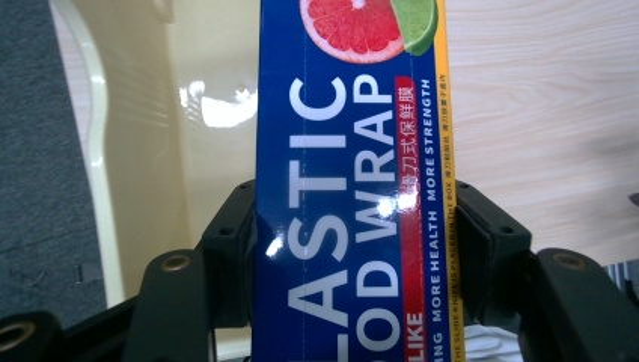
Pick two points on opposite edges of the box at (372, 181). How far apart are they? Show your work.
True span ≈ 5.2 cm
Endpoints: (256, 181), (454, 181)
Span in the image = 454 − 256 = 198 px
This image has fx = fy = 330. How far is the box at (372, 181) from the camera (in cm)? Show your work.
Distance from the camera = focal length × true span ÷ span in the image = 330 × 5.2 ÷ 198 = 8.7 cm
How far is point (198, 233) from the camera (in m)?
0.35
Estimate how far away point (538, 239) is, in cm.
43.3
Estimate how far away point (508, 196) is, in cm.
42.0
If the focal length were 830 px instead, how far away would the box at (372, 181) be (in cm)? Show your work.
Distance from the camera = focal length × true span ÷ span in the image = 830 × 5.2 ÷ 198 = 21.8 cm
